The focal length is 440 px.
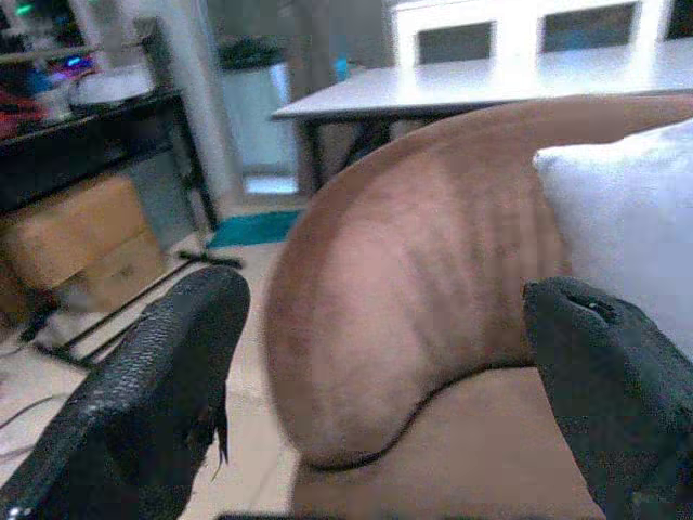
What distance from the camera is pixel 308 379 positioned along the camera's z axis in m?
0.513

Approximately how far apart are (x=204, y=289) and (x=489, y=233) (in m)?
0.605

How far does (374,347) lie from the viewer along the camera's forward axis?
0.554 m

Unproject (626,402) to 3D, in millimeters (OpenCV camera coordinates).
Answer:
(41, 21, 66)

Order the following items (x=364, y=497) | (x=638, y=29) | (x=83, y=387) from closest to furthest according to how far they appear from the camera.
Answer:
(x=83, y=387) → (x=364, y=497) → (x=638, y=29)

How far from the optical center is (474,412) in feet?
2.058

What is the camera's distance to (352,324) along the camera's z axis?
0.536 m

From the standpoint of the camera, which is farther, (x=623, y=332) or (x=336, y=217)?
(x=336, y=217)

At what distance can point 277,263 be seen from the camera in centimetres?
57.5

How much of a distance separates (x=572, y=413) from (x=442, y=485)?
20.22 inches

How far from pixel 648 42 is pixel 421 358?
1.192 m

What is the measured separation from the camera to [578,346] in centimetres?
7.7

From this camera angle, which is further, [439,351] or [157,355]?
[439,351]

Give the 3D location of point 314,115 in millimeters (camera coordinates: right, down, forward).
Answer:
(-81, -305, 925)

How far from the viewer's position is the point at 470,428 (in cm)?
60.1

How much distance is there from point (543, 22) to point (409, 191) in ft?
3.341

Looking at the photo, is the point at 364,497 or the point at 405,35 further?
the point at 405,35

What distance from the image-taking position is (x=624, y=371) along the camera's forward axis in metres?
0.067

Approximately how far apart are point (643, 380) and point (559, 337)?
0.021 meters

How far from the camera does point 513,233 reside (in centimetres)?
64.2

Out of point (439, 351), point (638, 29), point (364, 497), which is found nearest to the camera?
point (364, 497)

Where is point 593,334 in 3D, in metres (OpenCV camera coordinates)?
(0.040, 0.012, 0.074)

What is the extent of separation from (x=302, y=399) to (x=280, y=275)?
5.97 inches
